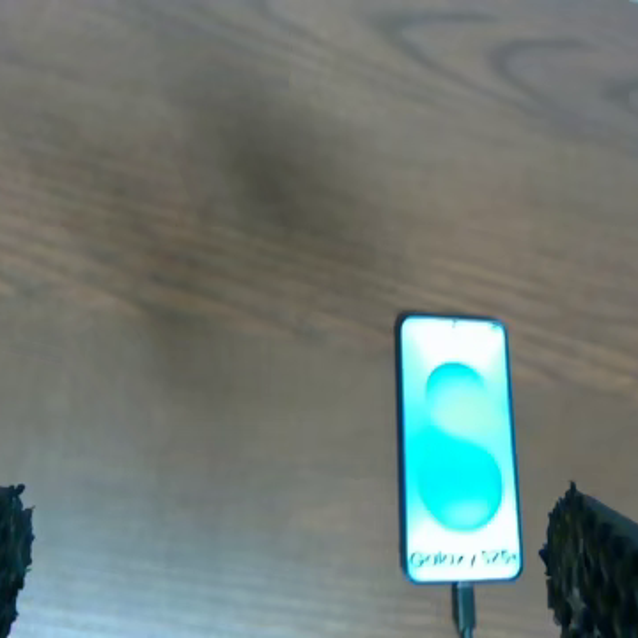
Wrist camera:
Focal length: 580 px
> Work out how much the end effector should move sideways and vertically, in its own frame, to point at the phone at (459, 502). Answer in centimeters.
right 10.0 / down 17.7
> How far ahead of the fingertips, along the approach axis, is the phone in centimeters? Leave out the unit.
18.9
